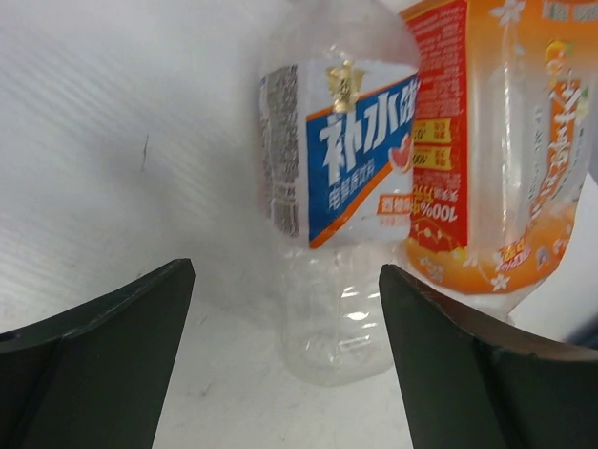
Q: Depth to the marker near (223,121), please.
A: I can't see the marker here.
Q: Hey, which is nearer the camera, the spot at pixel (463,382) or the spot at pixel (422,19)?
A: the spot at pixel (463,382)
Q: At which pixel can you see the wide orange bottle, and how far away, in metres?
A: (500,138), 0.157 meters
